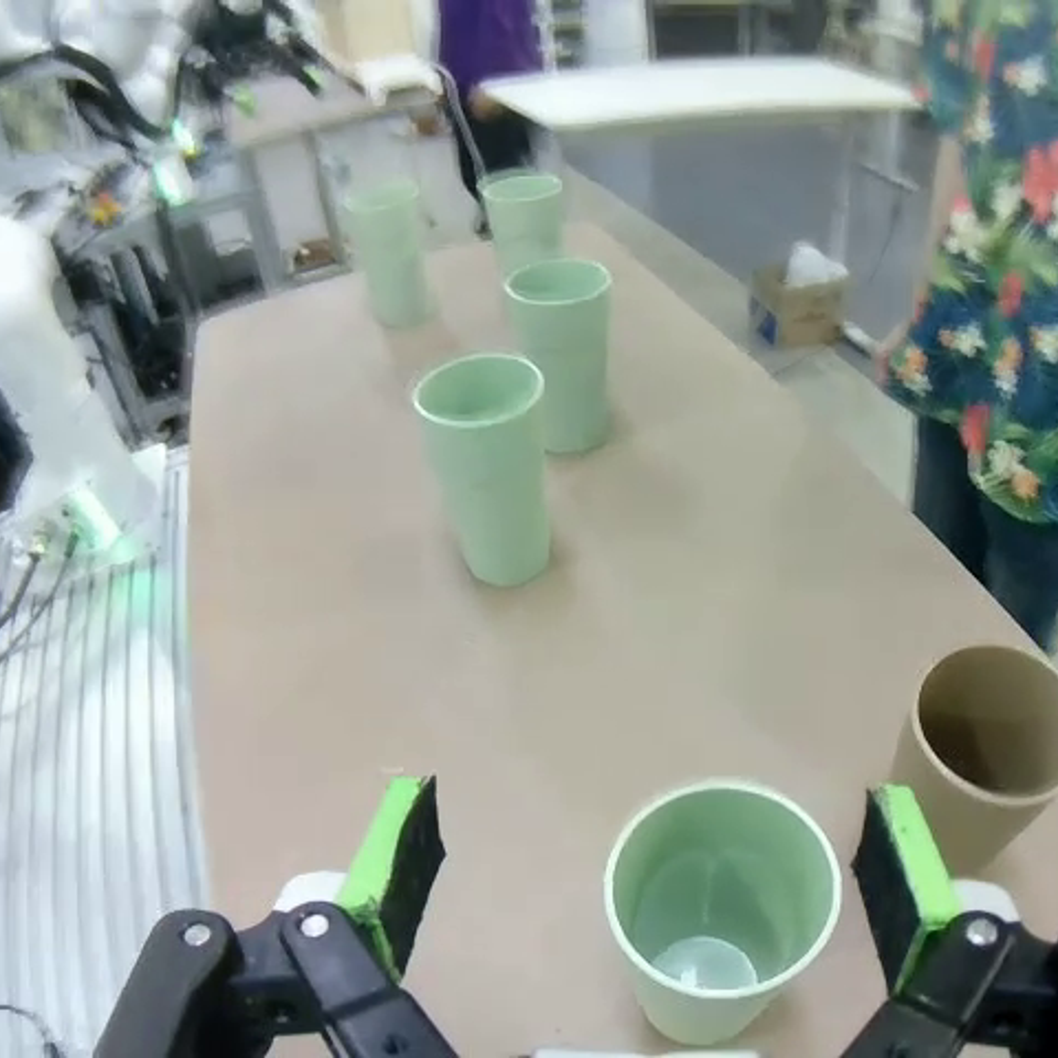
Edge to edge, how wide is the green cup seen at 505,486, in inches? 3.0 inches.
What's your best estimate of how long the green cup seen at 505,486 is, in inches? 6.7 inches.
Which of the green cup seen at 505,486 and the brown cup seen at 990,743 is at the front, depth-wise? The brown cup.
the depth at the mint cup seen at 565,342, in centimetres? 63.1 centimetres.
